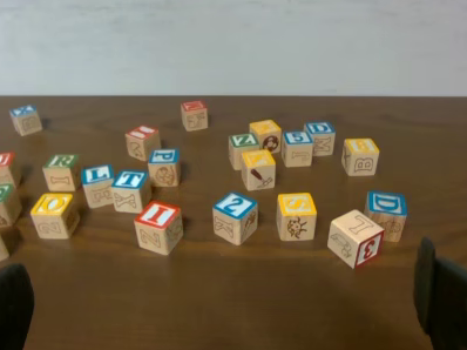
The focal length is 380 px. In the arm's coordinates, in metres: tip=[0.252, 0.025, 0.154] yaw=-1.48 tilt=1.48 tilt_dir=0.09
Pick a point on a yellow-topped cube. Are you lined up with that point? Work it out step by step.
Yellow-topped cube: pixel (296, 206)
Going straight down, the gripper lands: below the picture
Offset right in the picture ≈ 0.057 m
Offset up in the picture ≈ 0.200 m
Picture right, in the arm's axes = (cos(yaw), sin(yaw)) = (cos(-1.48), sin(-1.48)) = (0.091, -0.996)
Picture up, in the arm's axes = (-sin(yaw), cos(yaw)) = (0.996, 0.091)
Move = offset right × picture right + offset up × picture up = 0.057 × (0.091, -0.996) + 0.200 × (0.996, 0.091) = (0.204, -0.039) m
Goal = tip + move = (0.252, 0.025) + (0.204, -0.039) = (0.456, -0.014) m
Distance to move = √(0.204² + (-0.039)²) = 0.208 m
Lined up (within 0.02 m)? 0.208 ≥ 0.02, so no
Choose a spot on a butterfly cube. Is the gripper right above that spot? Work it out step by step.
Butterfly cube: pixel (160, 219)
Going straight down, the gripper lands: below the picture
Offset right in the picture ≈ -0.058 m
Offset up in the picture ≈ 0.189 m
Picture right, in the arm's axes = (cos(yaw), sin(yaw)) = (cos(-1.48), sin(-1.48)) = (0.091, -0.996)
Picture up, in the arm's axes = (-sin(yaw), cos(yaw)) = (0.996, 0.091)
Move = offset right × picture right + offset up × picture up = -0.058 × (0.091, -0.996) + 0.189 × (0.996, 0.091) = (0.183, 0.075) m
Goal = tip + move = (0.252, 0.025) + (0.183, 0.075) = (0.435, 0.100) m
Distance to move = √(0.183² + 0.075²) = 0.198 m
Lined up (within 0.02 m)? 0.198 ≥ 0.02, so no
